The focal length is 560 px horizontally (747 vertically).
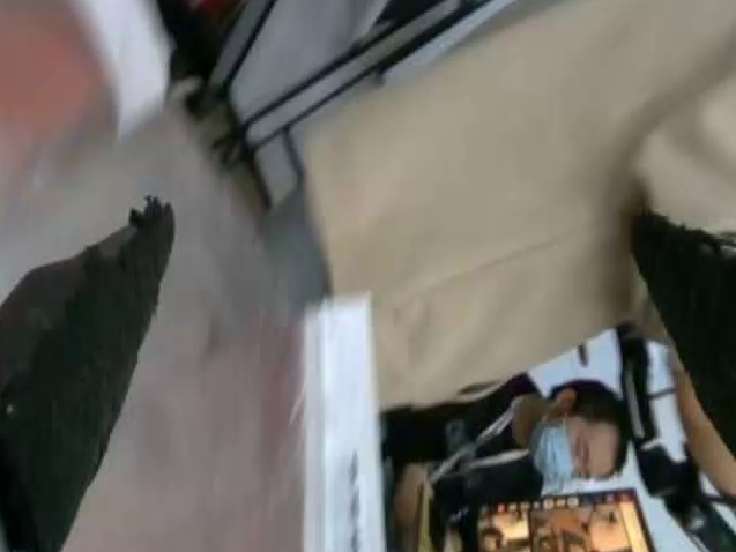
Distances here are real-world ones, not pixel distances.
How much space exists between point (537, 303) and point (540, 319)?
0.061ft

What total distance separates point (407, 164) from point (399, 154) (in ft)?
0.049

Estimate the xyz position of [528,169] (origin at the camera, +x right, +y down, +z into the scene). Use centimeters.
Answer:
(20.0, -10.1, 70.1)

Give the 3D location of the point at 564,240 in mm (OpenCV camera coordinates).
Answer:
(247, -34, 712)

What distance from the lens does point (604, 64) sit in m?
0.664

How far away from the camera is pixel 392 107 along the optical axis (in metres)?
0.729

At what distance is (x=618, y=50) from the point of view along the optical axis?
2.160 ft

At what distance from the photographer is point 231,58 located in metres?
2.600

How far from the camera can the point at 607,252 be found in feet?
2.334

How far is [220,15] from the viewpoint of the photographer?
2564 mm

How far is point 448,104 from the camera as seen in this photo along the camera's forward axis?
722 mm

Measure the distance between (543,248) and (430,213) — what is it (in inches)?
5.81

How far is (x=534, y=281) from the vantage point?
72.9 cm

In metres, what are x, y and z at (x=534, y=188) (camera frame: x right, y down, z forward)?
(0.208, -0.083, 0.704)

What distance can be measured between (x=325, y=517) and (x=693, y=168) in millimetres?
550

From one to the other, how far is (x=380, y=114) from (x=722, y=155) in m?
0.395

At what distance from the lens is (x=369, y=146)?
74.4cm
